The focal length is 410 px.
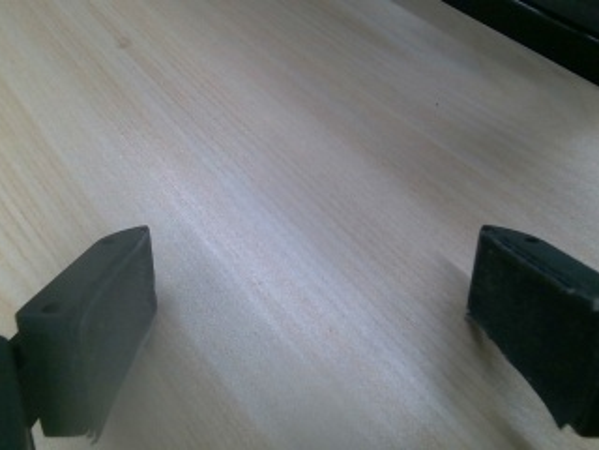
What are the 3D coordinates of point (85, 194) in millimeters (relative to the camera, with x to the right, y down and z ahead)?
(-64, -9, 117)

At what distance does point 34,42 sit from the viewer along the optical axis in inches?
5.84

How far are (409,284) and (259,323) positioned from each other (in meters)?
0.04

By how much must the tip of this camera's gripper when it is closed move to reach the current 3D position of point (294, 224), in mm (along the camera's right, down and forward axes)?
(-4, -7, 2)

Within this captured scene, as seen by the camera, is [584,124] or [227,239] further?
[584,124]

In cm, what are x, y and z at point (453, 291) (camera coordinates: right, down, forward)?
(4.0, 1.7, 10.7)

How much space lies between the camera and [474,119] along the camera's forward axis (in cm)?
13.6

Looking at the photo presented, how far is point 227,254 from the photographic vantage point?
110mm

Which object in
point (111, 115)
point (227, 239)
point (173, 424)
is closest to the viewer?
point (173, 424)

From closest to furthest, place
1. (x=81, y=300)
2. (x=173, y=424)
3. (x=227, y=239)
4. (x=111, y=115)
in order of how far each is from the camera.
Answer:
(x=81, y=300) < (x=173, y=424) < (x=227, y=239) < (x=111, y=115)

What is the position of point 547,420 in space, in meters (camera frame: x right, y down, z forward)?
(0.055, 0.044, 0.093)

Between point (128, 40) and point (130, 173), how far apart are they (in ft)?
0.21

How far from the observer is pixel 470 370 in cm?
9.8

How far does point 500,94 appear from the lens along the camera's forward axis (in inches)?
5.56

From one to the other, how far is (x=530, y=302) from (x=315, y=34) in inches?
4.82

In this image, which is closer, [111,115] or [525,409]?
[525,409]

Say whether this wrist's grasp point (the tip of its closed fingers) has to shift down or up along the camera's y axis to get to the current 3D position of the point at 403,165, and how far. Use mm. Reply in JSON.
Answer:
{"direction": "up", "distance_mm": 24}

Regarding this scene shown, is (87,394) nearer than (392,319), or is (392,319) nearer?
(87,394)

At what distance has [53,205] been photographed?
11.5 centimetres

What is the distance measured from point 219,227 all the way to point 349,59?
80 millimetres

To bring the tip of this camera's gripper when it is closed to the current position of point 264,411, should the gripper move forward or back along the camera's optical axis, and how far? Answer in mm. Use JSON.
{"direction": "back", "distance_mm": 21}

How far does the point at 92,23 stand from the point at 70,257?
0.10 metres

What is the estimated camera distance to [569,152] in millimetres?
130

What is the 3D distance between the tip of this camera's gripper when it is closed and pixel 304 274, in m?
0.008

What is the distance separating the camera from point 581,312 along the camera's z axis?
0.06 m

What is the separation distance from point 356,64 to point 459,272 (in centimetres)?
8.2

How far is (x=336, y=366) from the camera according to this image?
97mm
